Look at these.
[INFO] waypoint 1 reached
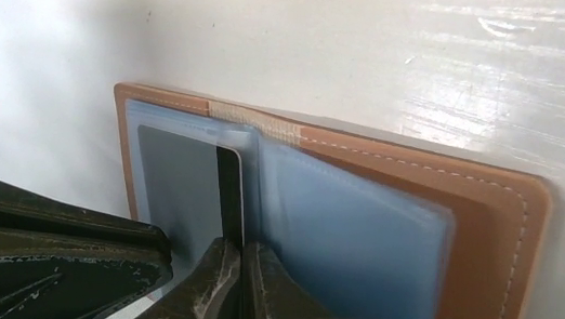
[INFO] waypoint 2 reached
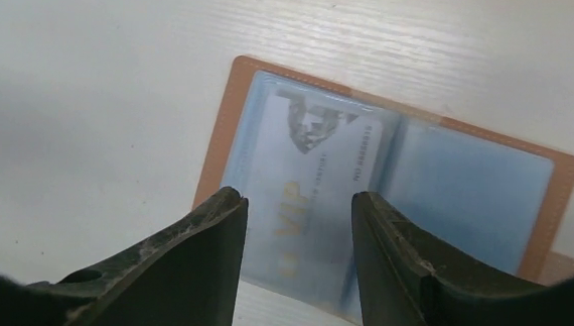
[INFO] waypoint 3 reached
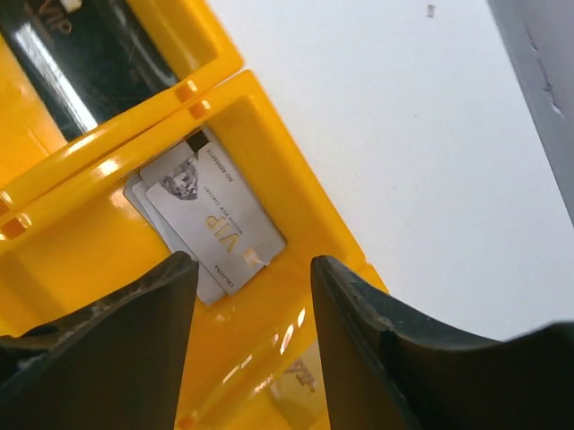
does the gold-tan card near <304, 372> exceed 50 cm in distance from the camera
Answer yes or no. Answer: no
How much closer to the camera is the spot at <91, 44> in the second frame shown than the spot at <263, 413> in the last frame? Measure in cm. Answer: 3.7 cm
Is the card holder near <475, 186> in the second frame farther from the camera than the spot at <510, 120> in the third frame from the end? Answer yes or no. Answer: yes
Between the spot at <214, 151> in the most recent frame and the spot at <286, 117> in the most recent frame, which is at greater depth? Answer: the spot at <286, 117> in the most recent frame
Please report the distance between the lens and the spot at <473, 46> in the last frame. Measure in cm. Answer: 36.1 cm
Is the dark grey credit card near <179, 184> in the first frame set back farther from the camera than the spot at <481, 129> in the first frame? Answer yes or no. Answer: yes
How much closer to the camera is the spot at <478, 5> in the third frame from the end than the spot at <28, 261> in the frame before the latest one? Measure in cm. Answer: 16.5 cm
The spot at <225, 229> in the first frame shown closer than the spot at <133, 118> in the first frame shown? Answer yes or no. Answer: yes
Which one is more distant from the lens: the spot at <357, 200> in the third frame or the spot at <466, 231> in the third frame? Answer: the spot at <466, 231> in the third frame
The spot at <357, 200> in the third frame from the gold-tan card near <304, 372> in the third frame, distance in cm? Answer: 13.5 cm
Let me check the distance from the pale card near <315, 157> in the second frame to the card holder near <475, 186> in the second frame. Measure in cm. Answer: 7.3 cm
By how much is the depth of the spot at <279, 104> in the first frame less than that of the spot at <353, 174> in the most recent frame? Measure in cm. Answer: 17.3 cm
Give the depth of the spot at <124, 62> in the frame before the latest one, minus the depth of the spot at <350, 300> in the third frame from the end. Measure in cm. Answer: 10.4 cm
